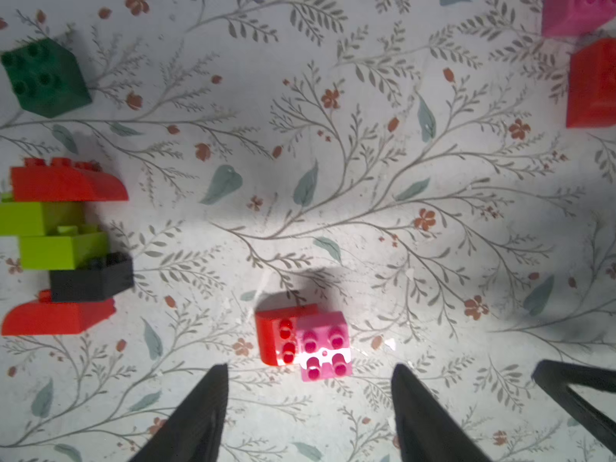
Q1. To approach the dark green lego brick at pixel (x=41, y=66) from its side facing away from the gripper, should you come in from the right or left, in the camera's view?
A1. left

Q2. If the arm reached for the image centre instead of the dark green lego brick at pixel (x=41, y=66), which way would it need to shift to reach the dark green lego brick at pixel (x=41, y=66), right or left?
A2. left

